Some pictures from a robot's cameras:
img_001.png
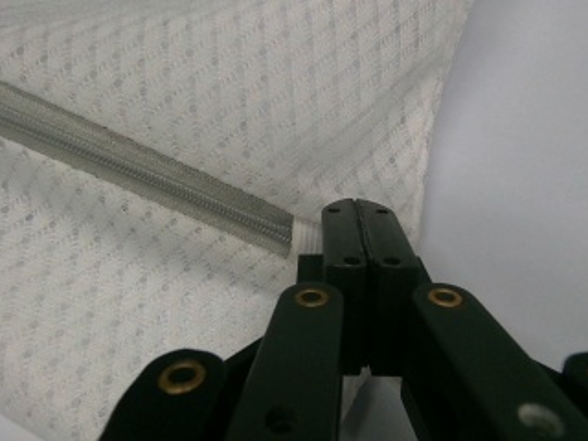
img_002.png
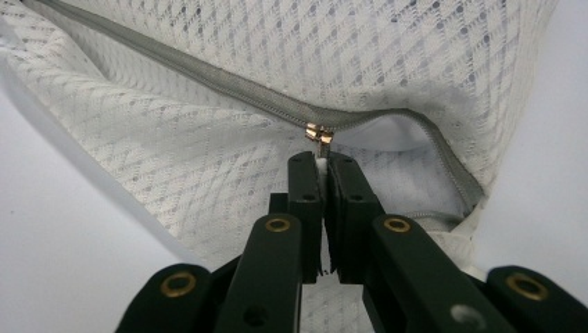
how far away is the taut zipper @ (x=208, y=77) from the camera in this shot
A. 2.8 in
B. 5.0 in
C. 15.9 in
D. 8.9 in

B

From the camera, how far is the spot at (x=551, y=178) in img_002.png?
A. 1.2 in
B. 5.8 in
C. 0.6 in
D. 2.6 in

B

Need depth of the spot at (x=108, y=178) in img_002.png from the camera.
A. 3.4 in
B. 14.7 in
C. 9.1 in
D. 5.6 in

D

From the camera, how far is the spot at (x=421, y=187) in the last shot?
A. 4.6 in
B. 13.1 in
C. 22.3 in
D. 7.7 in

A

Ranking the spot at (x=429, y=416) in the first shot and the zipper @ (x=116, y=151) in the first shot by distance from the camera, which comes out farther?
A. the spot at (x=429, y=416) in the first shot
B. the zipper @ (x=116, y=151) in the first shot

B

